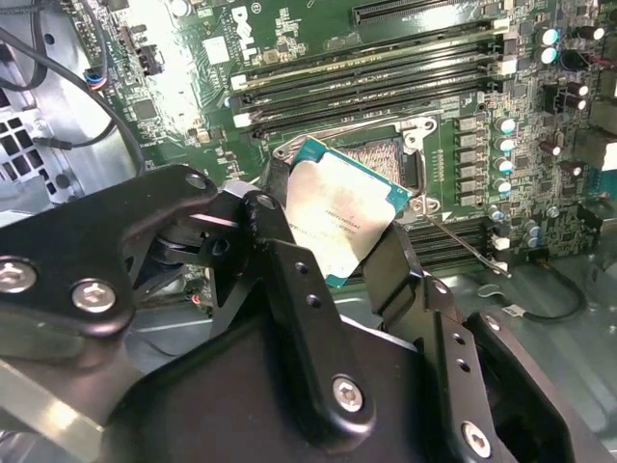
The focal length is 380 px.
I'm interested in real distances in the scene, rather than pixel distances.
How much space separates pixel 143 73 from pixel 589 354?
304mm

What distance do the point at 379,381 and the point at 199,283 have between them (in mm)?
240

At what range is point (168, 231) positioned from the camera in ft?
0.330

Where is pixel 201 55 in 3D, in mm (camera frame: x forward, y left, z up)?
(218, 60, 100)

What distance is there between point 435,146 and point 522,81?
6.0cm

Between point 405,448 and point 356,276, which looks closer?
point 405,448

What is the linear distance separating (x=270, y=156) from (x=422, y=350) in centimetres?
18.0

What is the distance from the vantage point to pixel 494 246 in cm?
26.3

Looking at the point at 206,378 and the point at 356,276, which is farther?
the point at 356,276

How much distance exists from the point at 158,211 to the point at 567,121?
0.252 meters

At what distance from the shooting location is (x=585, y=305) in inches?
9.49

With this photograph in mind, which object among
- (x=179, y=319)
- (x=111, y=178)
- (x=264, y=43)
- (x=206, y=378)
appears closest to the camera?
(x=206, y=378)

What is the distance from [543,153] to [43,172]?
0.331 meters

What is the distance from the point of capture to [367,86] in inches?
8.80

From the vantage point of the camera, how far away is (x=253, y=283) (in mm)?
91

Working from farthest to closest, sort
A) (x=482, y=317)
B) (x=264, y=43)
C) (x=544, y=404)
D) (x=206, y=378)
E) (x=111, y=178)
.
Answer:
(x=111, y=178) → (x=264, y=43) → (x=482, y=317) → (x=544, y=404) → (x=206, y=378)

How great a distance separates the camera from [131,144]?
0.235 metres

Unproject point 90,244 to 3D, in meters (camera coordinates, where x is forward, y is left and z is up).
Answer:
(0.070, 0.040, -0.003)

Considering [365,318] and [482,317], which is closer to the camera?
[482,317]

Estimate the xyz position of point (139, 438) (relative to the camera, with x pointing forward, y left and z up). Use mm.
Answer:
(51, 23, -28)

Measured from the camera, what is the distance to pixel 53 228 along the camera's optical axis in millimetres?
69

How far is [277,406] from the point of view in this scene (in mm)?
63

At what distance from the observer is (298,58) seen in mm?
218
